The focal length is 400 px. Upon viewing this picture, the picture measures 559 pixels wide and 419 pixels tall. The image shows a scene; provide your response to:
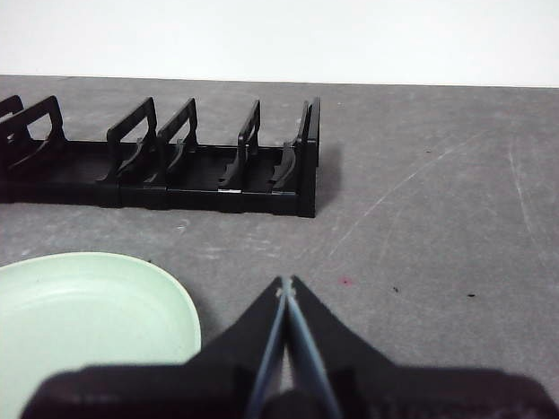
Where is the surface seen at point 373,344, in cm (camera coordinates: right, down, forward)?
(6.0, 8.5, 25.5)

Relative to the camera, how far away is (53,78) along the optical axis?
31.10 inches

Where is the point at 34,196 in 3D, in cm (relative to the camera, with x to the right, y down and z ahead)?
(-24.0, -1.3, 40.4)

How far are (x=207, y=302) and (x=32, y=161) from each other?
0.286 metres

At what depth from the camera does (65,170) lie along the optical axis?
0.450 m

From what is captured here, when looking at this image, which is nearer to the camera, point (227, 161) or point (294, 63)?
point (227, 161)

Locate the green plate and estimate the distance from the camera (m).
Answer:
[83,331], 0.273 m

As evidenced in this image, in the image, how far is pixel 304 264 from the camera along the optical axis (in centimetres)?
32.2

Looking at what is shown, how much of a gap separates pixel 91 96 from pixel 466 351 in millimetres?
675

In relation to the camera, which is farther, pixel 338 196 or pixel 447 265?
pixel 338 196

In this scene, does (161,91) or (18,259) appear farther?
(161,91)

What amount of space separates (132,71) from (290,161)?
1.688 ft

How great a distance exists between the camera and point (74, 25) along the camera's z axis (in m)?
0.757

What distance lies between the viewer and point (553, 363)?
23.9cm

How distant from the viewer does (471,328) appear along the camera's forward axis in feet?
0.863

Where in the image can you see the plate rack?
[173, 160]

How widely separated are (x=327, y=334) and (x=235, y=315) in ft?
0.656

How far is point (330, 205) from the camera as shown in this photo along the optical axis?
1.294 feet

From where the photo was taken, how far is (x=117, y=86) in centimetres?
73.7
